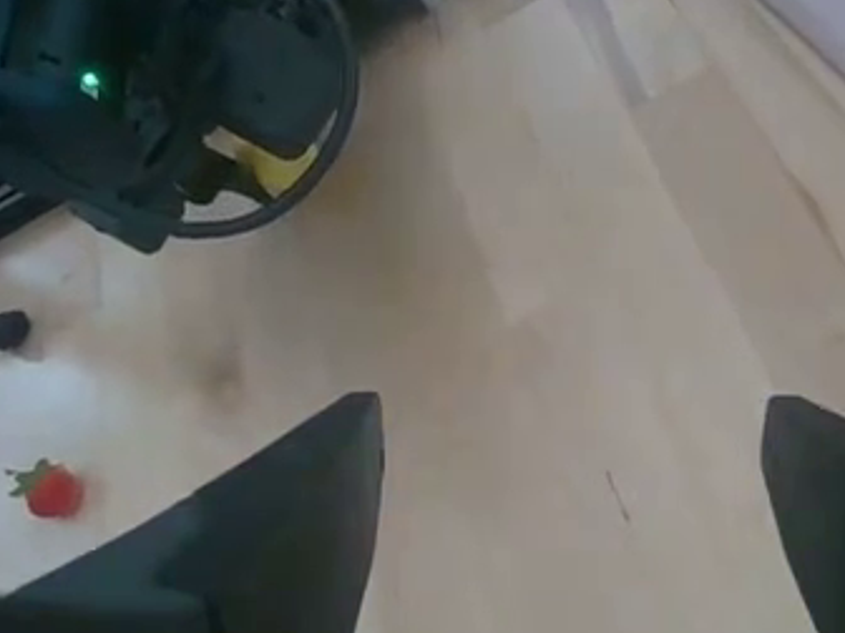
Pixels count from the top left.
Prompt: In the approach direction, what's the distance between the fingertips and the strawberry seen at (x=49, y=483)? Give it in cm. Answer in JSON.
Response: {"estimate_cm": 27.4}

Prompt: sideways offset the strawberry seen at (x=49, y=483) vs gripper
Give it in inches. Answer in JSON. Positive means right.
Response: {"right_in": -9.7}

